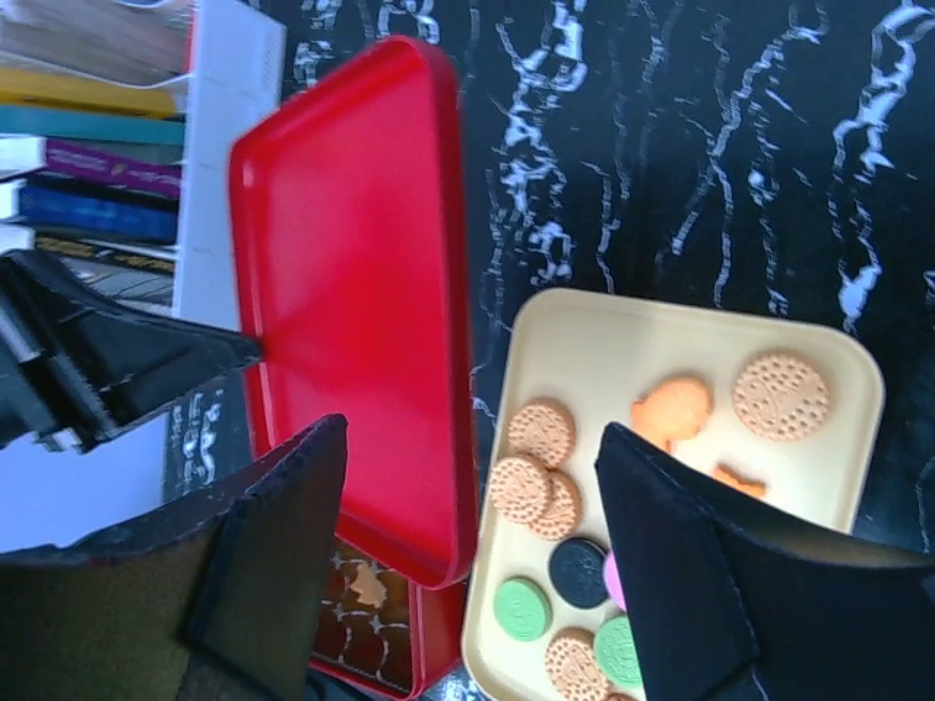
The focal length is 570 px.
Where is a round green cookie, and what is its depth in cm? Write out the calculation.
Pixel: (520, 605)
Edge pixels: (504, 581), (540, 636)
Span in the image = √((540 − 504)² + (636 − 581)²) = 66 px
Physical span ≈ 4.4 cm
Distance = focal length × physical span / span in the image = 570 × 4.4 / 66 = 38.0 cm
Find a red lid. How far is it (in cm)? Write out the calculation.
Pixel: (348, 205)
Edge pixels: (339, 69), (367, 553)
Span in the image = √((367 − 339)² + (553 − 69)²) = 485 px
Physical span ≈ 19.1 cm
Distance = focal length × physical span / span in the image = 570 × 19.1 / 485 = 22.4 cm
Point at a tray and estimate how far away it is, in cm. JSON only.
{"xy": [592, 351], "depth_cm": 38.6}
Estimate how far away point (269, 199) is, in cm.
29.2
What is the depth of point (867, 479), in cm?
29.8
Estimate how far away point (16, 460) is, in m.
0.67
